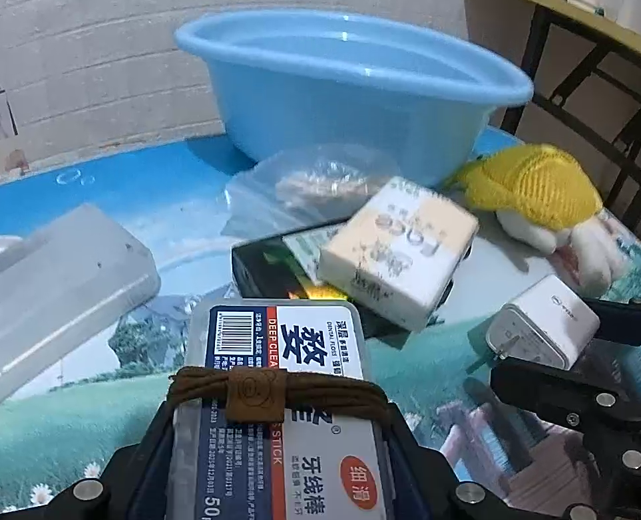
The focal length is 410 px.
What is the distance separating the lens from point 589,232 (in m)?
0.215

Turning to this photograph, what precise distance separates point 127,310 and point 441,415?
14.6 cm

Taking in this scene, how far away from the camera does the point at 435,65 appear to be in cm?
34.1

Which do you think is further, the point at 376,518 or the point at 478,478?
the point at 478,478

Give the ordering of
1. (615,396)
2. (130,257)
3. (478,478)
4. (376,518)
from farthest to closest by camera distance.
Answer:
(130,257)
(478,478)
(615,396)
(376,518)

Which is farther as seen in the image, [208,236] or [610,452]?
[208,236]

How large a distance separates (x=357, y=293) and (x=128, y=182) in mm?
192

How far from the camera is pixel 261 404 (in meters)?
0.094

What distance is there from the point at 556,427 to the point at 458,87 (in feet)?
0.534

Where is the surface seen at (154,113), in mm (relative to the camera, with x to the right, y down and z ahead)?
(-294, -277, 672)

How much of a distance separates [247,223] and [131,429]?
135mm

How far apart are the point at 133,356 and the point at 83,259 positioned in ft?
0.158

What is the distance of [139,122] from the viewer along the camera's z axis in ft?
2.194

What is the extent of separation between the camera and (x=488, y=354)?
0.179m

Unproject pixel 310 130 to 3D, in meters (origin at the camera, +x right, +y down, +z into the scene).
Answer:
(-0.004, -0.072, 0.218)

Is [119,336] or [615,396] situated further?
[119,336]

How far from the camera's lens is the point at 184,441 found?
88 mm

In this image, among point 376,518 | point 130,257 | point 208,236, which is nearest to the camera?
point 376,518

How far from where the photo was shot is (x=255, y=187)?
0.675 ft

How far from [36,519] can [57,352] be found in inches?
4.16

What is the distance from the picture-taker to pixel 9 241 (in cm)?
17.9

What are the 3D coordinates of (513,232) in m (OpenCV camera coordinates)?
(0.120, -0.019, 0.233)

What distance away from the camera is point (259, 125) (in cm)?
23.4
